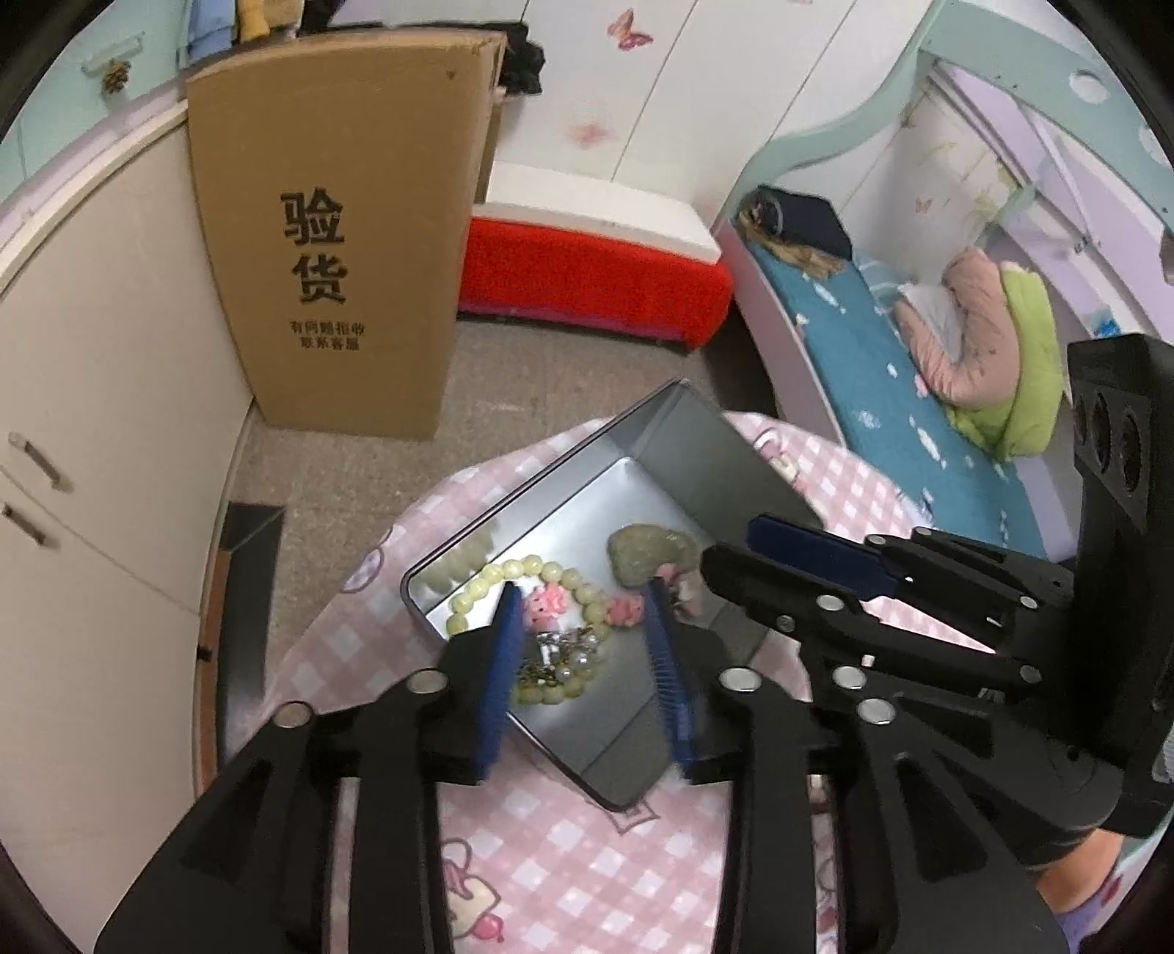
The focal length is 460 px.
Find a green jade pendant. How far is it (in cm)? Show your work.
Location: (646, 551)
Endpoints: (642, 523), (661, 575)
Apparent size = sqrt((661 - 642)**2 + (575 - 523)**2) = 55 px
True size ~ 2.6 cm
Distance from the camera = focal length * true size / apparent size = 460 * 2.6 / 55 = 21.7 cm
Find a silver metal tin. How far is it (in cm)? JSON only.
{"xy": [705, 448], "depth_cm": 20.2}
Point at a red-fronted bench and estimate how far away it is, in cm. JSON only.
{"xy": [595, 276], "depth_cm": 107.0}
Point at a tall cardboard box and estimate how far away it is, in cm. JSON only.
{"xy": [331, 235], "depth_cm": 53.3}
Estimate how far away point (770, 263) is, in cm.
107.6
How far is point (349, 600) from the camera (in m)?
0.171
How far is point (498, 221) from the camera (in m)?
0.923
